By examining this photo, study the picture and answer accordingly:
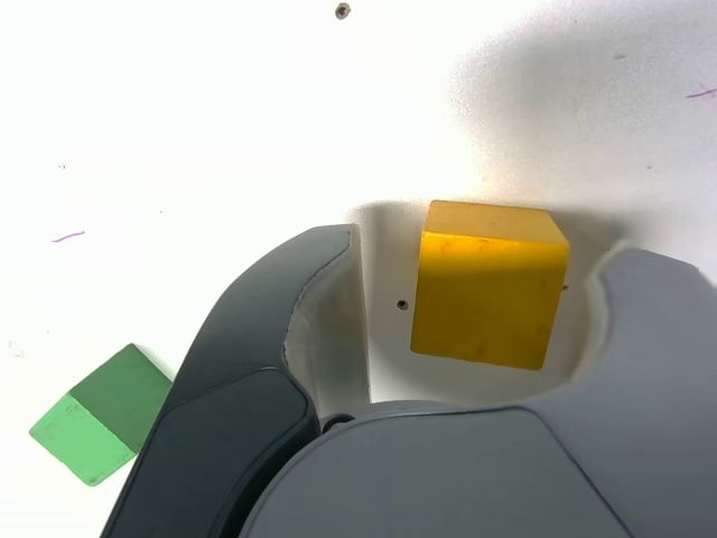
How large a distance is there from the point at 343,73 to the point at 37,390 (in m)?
0.240

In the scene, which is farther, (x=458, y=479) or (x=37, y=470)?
(x=37, y=470)

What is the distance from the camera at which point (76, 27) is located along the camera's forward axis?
164 millimetres

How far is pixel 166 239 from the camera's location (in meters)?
0.189

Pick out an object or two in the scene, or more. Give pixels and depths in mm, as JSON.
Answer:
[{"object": "plain yellow cube", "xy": [490, 284], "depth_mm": 129}]

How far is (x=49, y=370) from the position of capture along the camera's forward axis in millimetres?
235

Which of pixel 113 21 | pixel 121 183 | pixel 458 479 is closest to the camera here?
pixel 458 479

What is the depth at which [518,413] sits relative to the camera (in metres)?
0.061

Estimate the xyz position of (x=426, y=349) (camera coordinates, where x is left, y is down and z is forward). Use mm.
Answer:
(-23, 25, 139)

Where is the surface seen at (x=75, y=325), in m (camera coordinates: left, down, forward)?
(0.141, 0.028, 0.219)

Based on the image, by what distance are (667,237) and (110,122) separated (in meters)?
0.212

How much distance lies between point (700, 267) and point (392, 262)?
10.6cm

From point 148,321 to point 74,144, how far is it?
84 mm

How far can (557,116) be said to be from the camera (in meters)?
0.141

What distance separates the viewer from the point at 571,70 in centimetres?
13.6

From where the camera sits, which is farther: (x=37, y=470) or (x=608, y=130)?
(x=37, y=470)

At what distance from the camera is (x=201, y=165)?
173 millimetres

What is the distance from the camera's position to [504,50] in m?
0.138
